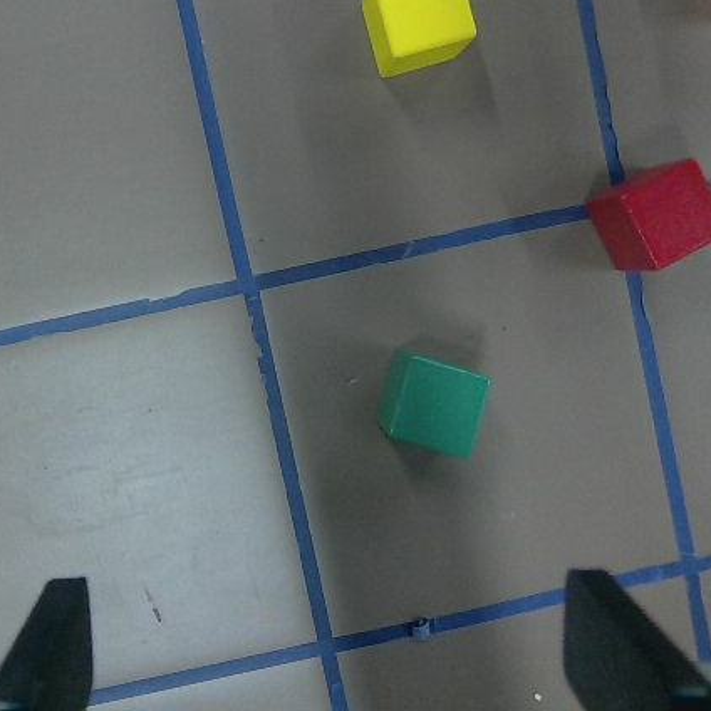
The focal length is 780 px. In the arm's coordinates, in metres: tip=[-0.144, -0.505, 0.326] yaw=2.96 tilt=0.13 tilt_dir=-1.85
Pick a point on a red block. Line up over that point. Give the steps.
Red block: pixel (656, 217)
Where the gripper would land: (278, 411)
Gap right in the image: about 0.215 m
Gap up in the image: about 0.113 m
Image right, in the arm's axes = (cos(yaw), sin(yaw)) = (cos(2.96), sin(2.96)) = (-0.984, 0.181)
Image up, in the arm's axes = (-sin(yaw), cos(yaw)) = (-0.181, -0.984)
Move = gap right * image right + gap up * image up = 0.215 * (-0.984, 0.181) + 0.113 * (-0.181, -0.984) = (-0.232, -0.072) m
New position = tip + move = (-0.144, -0.505) + (-0.232, -0.072) = (-0.376, -0.577) m
Distance to move = sqrt((-0.232)^2 + (-0.072)^2) = 0.243 m
Lined up already (within 0.02 m)? 0.243 >= 0.02, so no
